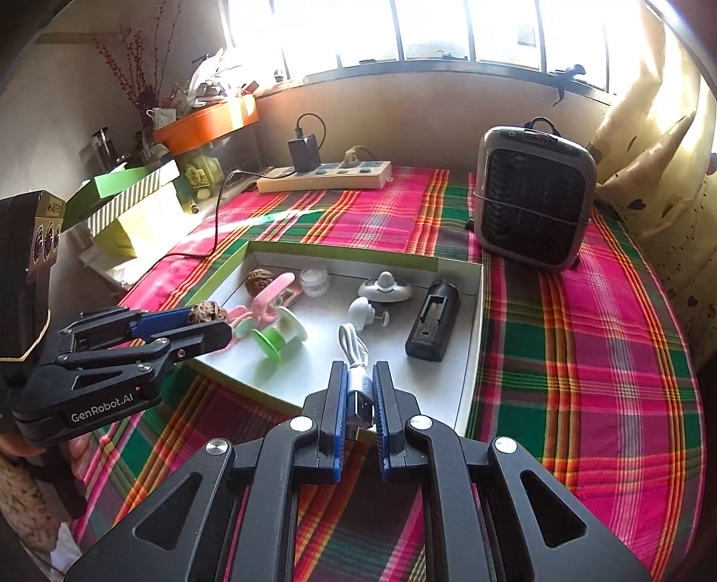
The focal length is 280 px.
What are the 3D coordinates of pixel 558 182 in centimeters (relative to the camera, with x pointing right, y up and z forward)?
(16.9, 9.9, 16.9)

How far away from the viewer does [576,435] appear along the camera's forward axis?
0.12 m

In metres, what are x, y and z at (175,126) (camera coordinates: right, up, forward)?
(-0.402, 0.388, 0.422)

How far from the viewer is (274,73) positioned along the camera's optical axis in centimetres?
48.0

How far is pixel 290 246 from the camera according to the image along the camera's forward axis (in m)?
0.26

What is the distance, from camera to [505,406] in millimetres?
155

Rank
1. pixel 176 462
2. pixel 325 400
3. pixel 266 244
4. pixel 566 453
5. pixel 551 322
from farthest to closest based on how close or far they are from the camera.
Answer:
pixel 266 244
pixel 551 322
pixel 176 462
pixel 566 453
pixel 325 400

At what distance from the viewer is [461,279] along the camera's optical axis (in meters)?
0.22

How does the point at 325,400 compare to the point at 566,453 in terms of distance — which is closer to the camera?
the point at 325,400

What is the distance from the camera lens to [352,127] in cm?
51.1

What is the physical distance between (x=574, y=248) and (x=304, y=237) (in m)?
0.30

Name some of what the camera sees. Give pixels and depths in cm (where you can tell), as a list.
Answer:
- green-and-white spool [278,338]: 19.3 cm
- white USB cable [354,349]

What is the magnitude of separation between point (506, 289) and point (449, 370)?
0.341 ft

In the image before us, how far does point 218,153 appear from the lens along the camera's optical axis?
1.668 feet

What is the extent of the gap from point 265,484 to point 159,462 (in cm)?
18.5

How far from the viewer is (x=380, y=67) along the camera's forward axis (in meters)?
0.40

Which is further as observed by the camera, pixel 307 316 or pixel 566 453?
pixel 307 316

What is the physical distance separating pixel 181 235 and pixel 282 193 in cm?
20.9
